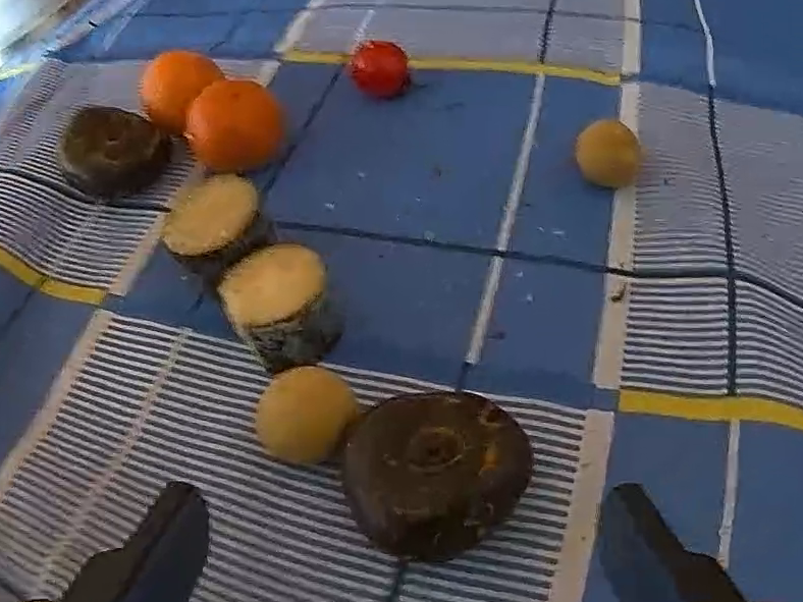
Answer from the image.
Q1. Could you tell me the width of the small tan fruit seen at (307, 409)?
A) 2.4 centimeters
B) 0.7 centimeters
C) 4.6 centimeters
D) 1.3 centimeters
A1. A)

Q2. For a 2 centimeters opening, is the dark round fruit seen at (435, 473) narrow enough?
A) No
B) Yes
A2. A)

Q3. What's the z-distance of the dark round fruit seen at (435, 473) from the camera?
A) 29.4 centimeters
B) 6.6 centimeters
C) 3.1 centimeters
D) 13.9 centimeters
A3. D)

Q4. farther from camera: the small tan fruit seen at (307, 409) or the worktop?
A) the small tan fruit
B) the worktop
A4. B)

